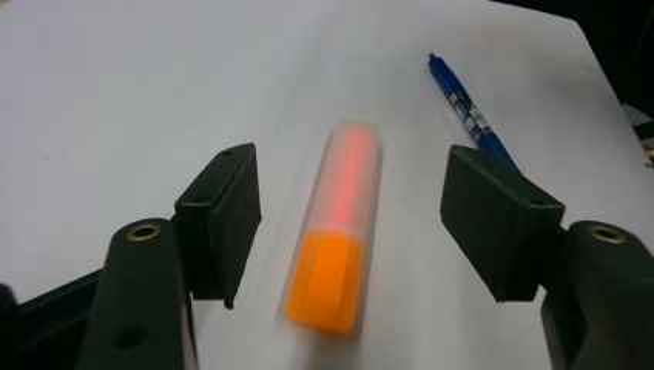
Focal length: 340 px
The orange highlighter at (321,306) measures 1.0 in across.
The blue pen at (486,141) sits 7.8 in from the camera.
